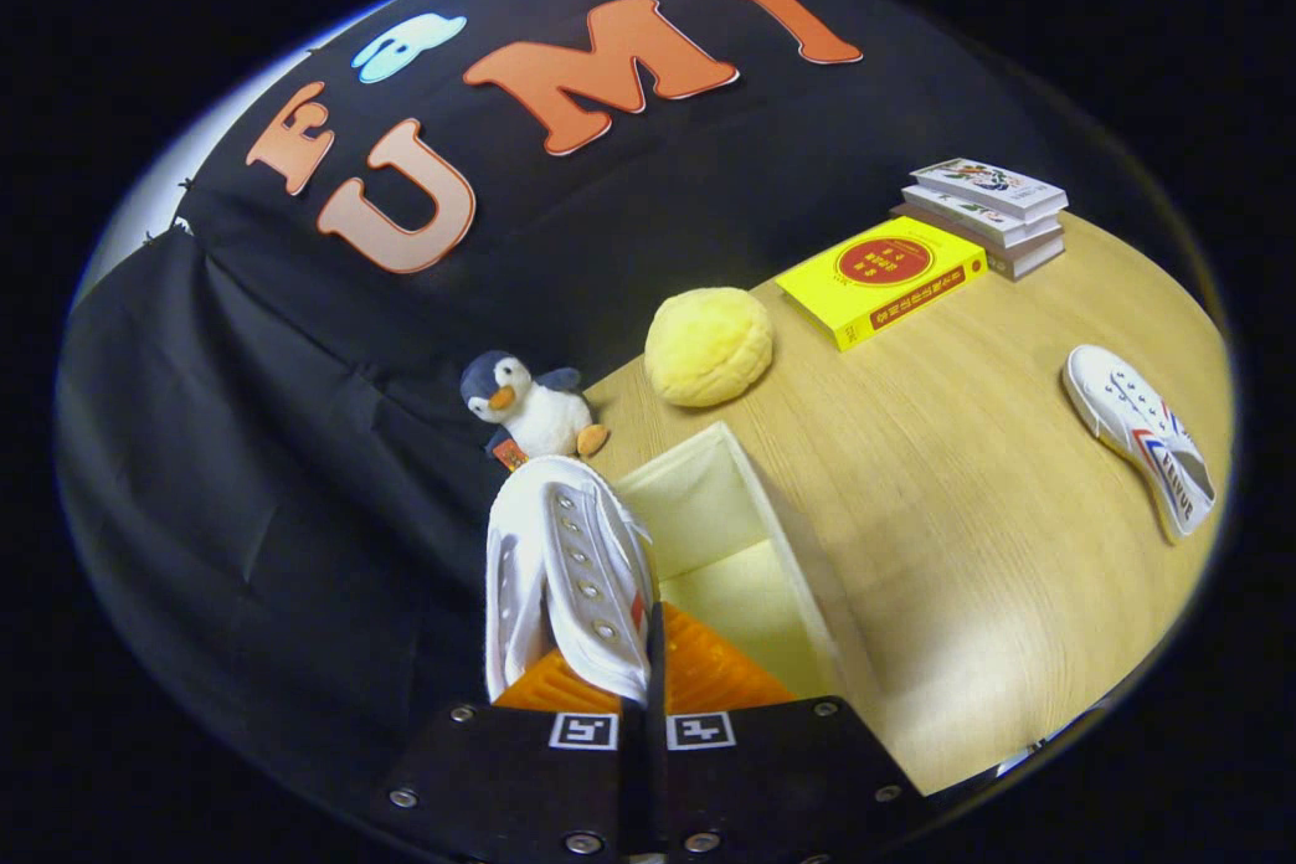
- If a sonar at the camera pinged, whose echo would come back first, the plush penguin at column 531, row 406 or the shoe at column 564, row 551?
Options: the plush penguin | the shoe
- the shoe
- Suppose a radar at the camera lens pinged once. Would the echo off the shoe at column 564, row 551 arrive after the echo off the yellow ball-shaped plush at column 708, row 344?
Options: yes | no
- no
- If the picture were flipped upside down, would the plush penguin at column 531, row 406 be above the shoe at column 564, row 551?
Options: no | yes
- no
